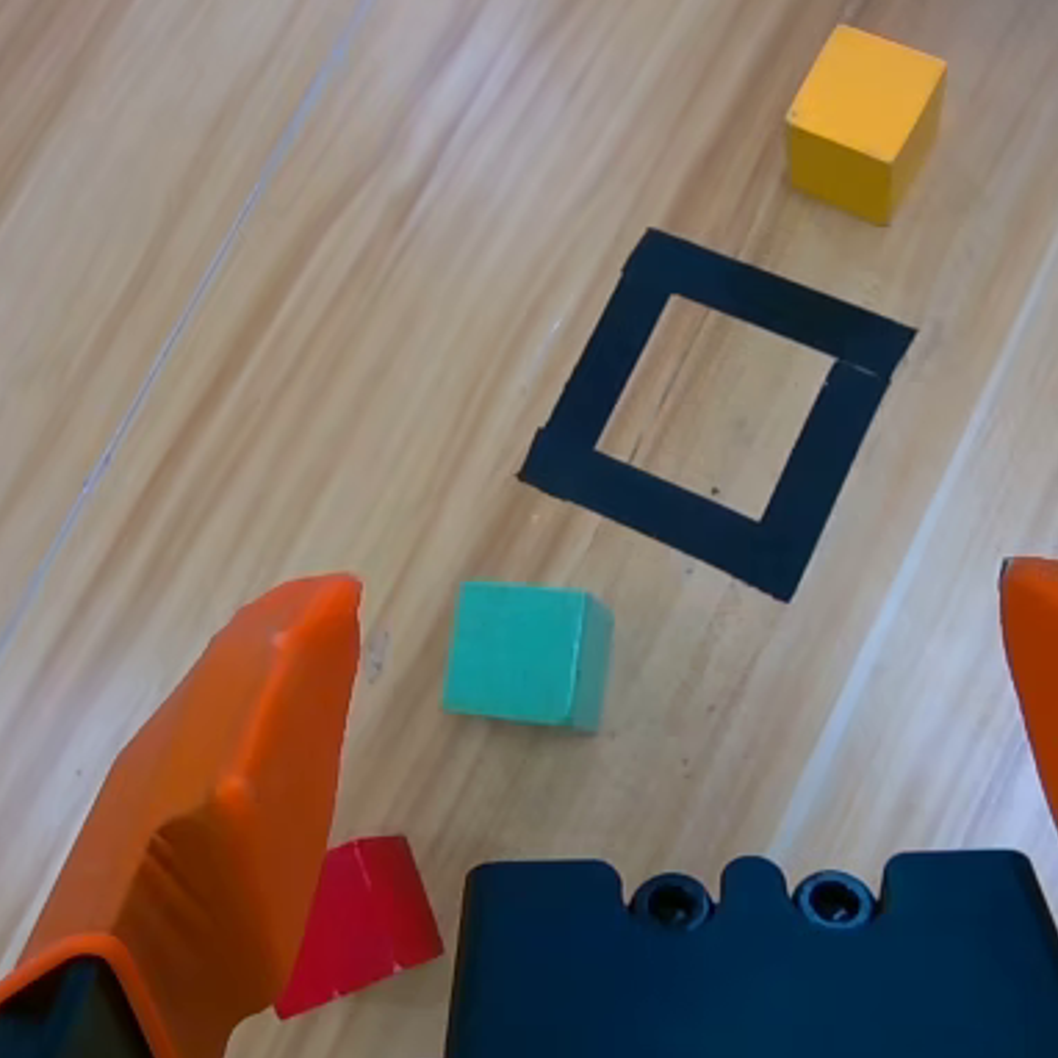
Check whether the width of the green cube is under 2 centimeters.

Nope.

What's the distance from my viewpoint to the green cube?

32.1 centimeters.

